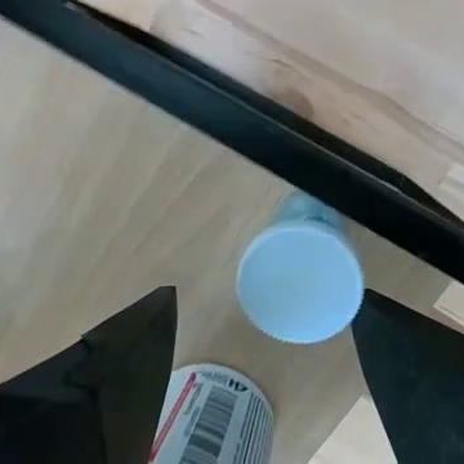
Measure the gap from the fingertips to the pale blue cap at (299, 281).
Approx. 26 millimetres.
